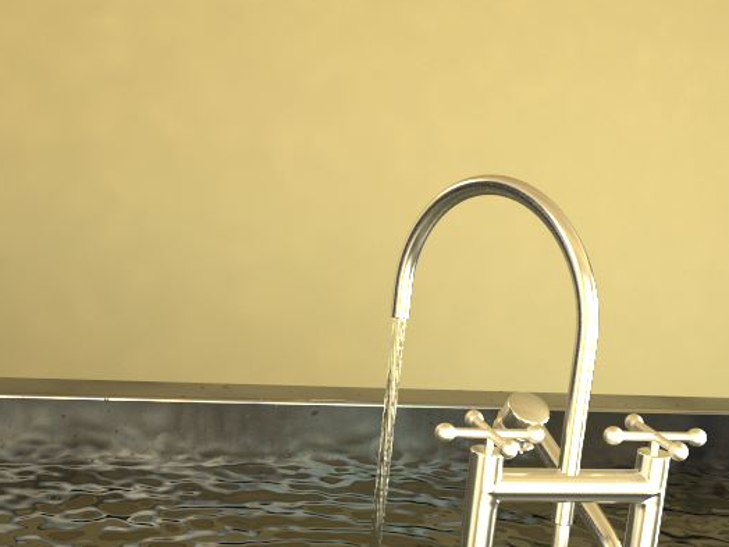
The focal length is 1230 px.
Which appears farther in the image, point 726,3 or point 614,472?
point 726,3

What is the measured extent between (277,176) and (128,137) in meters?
0.54

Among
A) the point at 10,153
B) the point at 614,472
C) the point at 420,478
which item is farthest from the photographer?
the point at 10,153

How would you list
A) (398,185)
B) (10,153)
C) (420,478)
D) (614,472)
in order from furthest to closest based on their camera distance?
(398,185) → (10,153) → (420,478) → (614,472)

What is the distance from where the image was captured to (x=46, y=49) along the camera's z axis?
13.4 feet

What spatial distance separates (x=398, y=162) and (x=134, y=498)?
9.21 feet

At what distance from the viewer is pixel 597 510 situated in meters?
1.21

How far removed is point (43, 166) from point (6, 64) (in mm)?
354

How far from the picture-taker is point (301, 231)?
14.6 ft

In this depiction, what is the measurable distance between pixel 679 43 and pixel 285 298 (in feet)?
5.82

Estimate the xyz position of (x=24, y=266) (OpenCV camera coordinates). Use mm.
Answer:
(-1164, -24, 4205)

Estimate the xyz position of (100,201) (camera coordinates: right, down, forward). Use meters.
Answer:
(-0.91, -0.25, 4.23)

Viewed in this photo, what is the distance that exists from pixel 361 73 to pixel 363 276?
736 mm

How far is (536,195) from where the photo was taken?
3.69ft

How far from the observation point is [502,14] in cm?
448

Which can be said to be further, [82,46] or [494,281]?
[494,281]

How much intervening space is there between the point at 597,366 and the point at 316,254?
1235 mm

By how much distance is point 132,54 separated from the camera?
417 centimetres

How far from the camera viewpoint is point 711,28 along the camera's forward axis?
4.71m

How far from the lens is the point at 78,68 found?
13.6ft

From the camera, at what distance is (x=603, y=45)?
181 inches

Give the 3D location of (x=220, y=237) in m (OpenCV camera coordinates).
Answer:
(-0.51, -0.13, 4.36)
